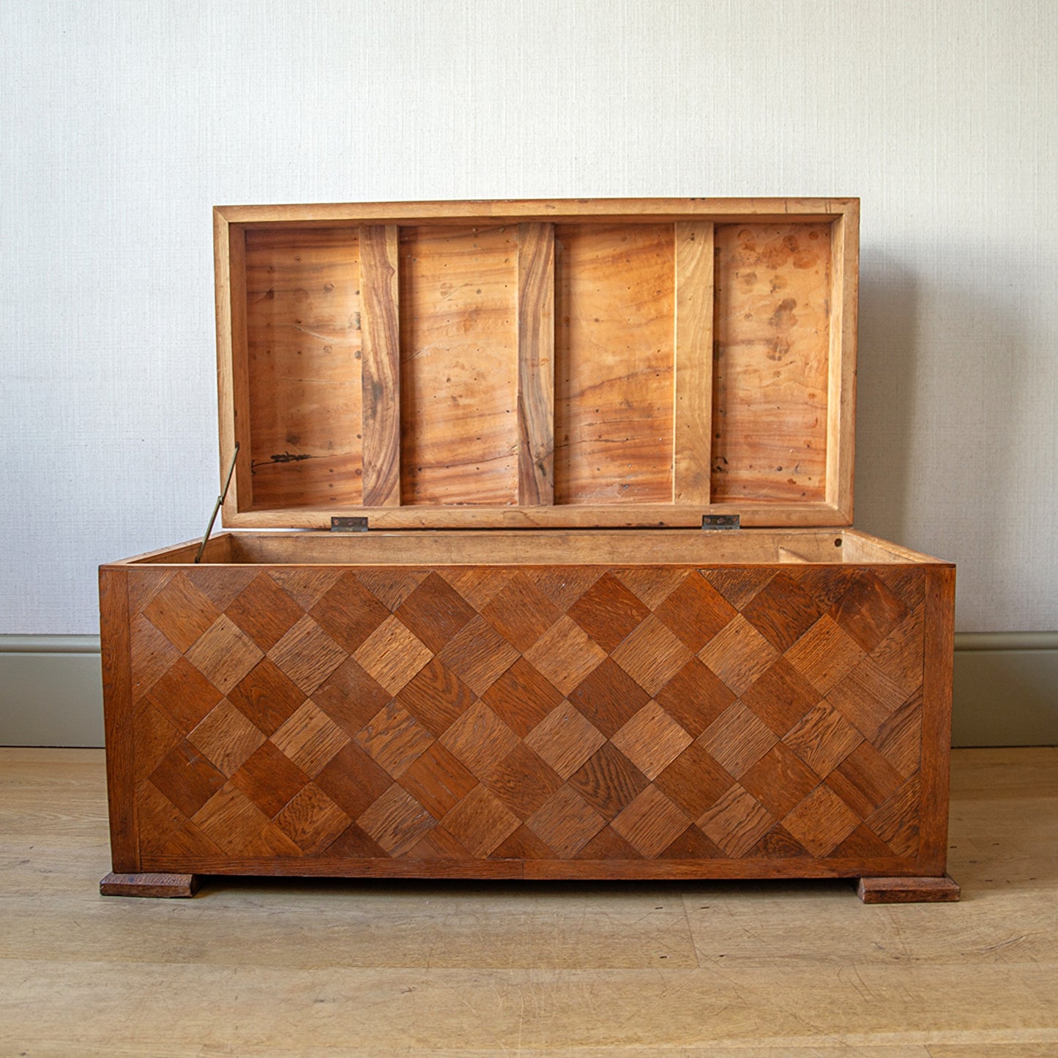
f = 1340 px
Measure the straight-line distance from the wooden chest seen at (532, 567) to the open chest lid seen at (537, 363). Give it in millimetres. Close to 475 millimetres.
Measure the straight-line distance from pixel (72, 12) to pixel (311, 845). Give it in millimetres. Close to 1402 millimetres.
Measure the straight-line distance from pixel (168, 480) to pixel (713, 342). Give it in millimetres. Close to 922 millimetres.
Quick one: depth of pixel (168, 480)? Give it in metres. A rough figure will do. Roughly 2.22 metres.
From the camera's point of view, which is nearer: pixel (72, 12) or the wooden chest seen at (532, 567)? The wooden chest seen at (532, 567) is nearer.
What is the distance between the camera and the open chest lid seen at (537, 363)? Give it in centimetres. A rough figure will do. The open chest lid seen at (537, 363) sits about 201 centimetres away.
